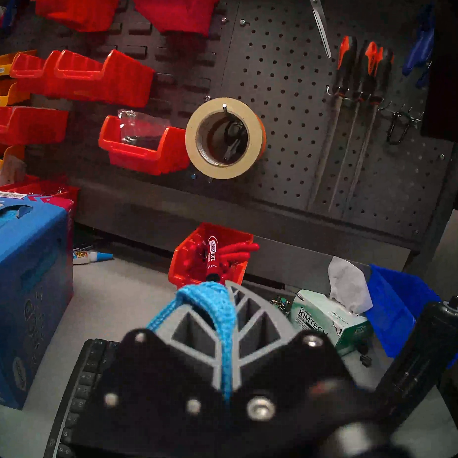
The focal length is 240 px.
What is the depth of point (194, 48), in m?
0.428
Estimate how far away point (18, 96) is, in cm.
47.5
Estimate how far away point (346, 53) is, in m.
0.357
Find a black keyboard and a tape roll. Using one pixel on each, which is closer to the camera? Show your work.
Black keyboard: pixel (98, 351), depth ≈ 29.4 cm
Tape roll: pixel (206, 146), depth ≈ 39.6 cm
Depths: 29.4 < 39.6
Closer to the camera: black keyboard
